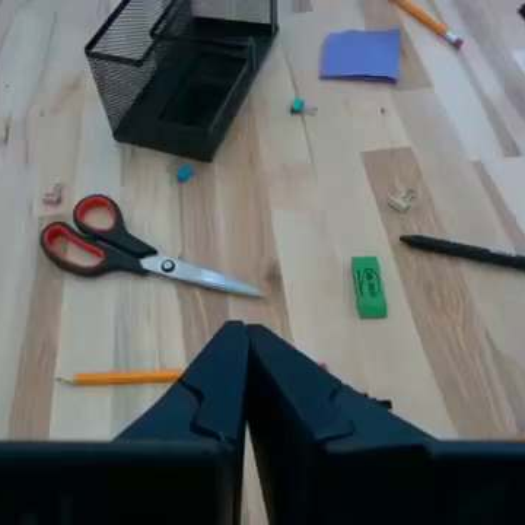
Question: After rotating the image a quarter turn to the right, would the green eraser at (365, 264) sit below or above the scissors?
Answer: Below.

Question: Held up as a printed transparency and seen from its printed side, which side of the scissors would the green eraser be on, left or right?
Answer: Right.

